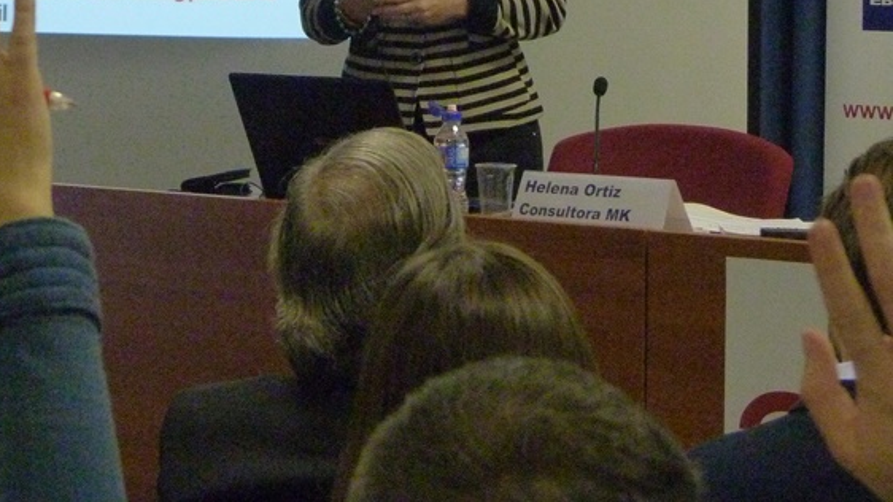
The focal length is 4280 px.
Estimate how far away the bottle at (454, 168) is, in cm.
723.9
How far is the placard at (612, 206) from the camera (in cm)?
702.9
